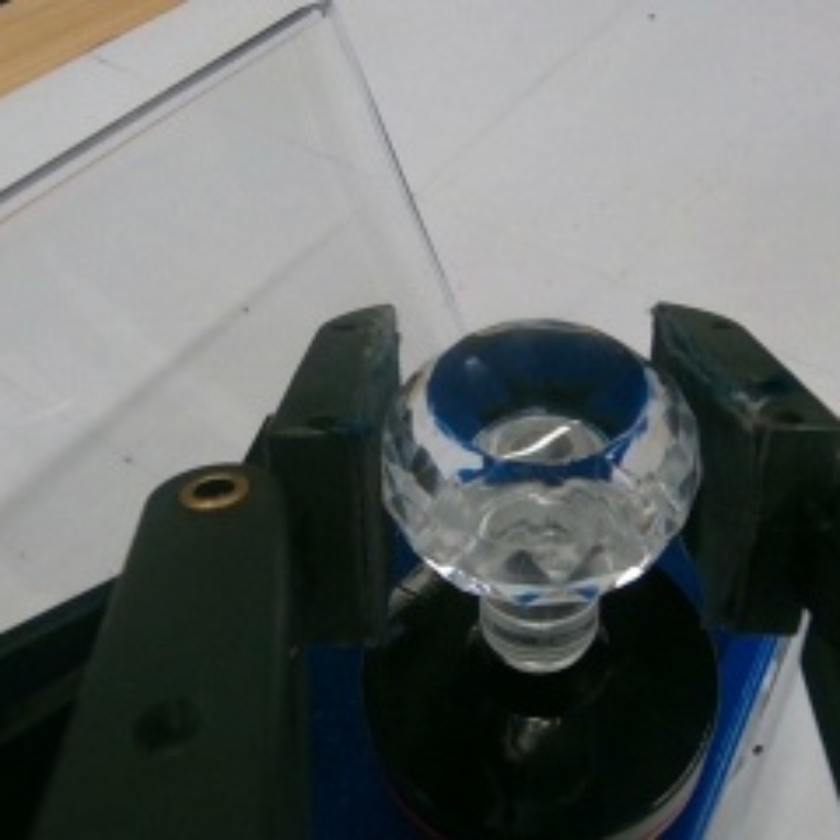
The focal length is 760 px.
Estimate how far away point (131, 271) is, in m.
0.218
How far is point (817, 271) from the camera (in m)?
0.228
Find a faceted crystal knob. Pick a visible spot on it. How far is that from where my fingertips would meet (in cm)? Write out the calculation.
Where the fingertips would meet: pixel (521, 388), depth: about 10.8 cm
Faceted crystal knob: pixel (540, 432), depth: about 8.9 cm
Ahead = object depth - fingertip depth = 8.9 - 10.8 = -1.9 cm
Right of the fingertips: about 0.1 cm
Down from the fingertips: about 0.6 cm
Straight-line distance = sqrt(ahead^2 + right^2 + down^2) = sqrt((-1.9)^2 + 0.1^2 + 0.6^2) = 2.0 cm
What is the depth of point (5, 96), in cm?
26.8
